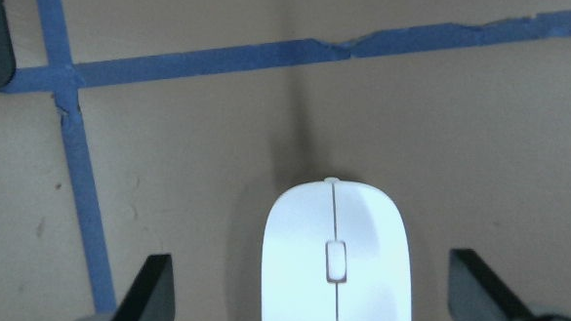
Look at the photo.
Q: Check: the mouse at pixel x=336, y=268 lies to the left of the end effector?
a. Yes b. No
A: b.
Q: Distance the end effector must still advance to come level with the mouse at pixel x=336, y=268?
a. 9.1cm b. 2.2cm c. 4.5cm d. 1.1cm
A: d.
